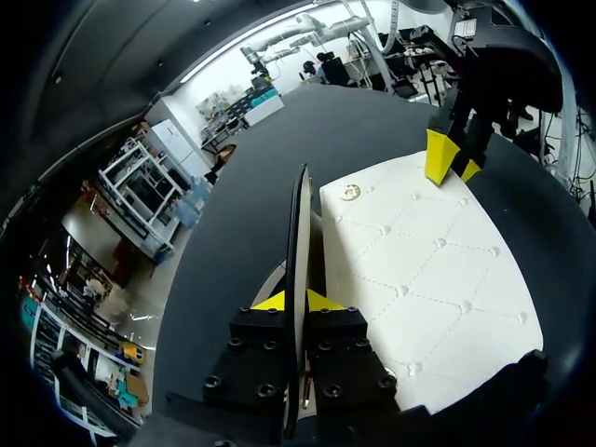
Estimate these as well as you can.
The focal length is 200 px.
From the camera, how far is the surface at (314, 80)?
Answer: I'd estimate 4.11 meters.
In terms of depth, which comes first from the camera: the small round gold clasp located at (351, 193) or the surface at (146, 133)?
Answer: I'd say the small round gold clasp located at (351, 193).
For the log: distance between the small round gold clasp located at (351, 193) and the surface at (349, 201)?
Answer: Somewhere around 0.01 meters.
